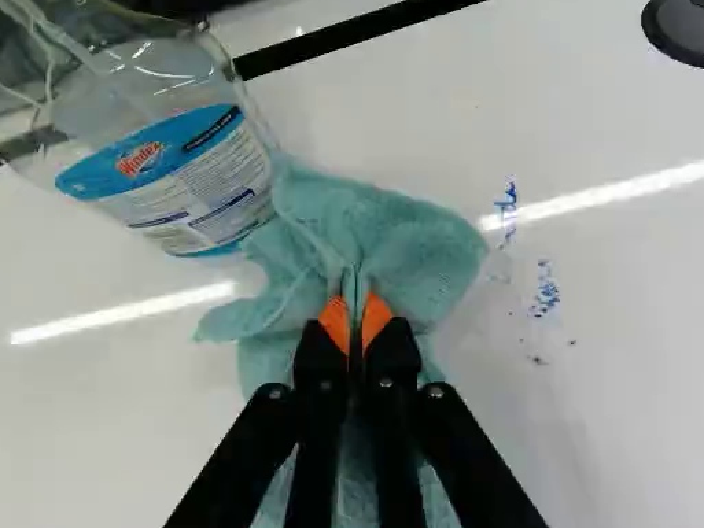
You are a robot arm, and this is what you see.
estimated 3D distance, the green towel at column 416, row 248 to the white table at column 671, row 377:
0.160 metres
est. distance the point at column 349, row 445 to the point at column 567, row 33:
0.341 metres
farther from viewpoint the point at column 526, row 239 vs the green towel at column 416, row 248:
The point at column 526, row 239
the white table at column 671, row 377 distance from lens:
0.177 metres
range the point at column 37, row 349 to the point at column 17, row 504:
0.104 metres
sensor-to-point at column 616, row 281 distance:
0.197 metres
